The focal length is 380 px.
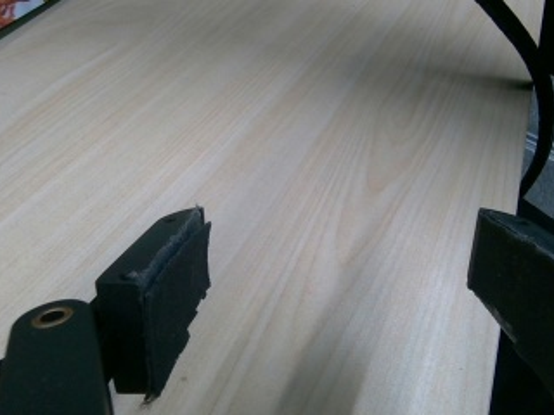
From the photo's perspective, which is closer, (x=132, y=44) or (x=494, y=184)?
(x=494, y=184)

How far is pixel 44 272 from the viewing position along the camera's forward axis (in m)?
0.14

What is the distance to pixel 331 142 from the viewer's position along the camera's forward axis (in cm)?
19.0

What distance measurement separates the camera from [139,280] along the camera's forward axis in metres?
0.07

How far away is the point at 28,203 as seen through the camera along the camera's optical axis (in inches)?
5.99

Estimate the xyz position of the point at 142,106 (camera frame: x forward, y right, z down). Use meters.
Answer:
(0.189, -0.065, -0.049)

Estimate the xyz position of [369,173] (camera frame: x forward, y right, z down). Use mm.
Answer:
(181, 46, -17)

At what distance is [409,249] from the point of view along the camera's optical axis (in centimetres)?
16.0

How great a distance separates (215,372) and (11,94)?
15.9cm

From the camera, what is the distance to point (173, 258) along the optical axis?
78 millimetres

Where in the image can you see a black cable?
(541,104)

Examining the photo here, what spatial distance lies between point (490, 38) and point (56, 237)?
1.018 ft

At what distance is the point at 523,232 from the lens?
76 millimetres

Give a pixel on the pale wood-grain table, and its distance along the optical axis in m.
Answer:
[303,130], 0.192 m

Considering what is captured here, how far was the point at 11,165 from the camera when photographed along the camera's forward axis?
0.16 metres

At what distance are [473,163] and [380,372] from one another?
0.13m

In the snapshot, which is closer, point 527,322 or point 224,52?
point 527,322

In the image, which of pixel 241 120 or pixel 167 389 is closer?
pixel 167 389

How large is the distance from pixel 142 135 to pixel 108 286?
12.5 centimetres
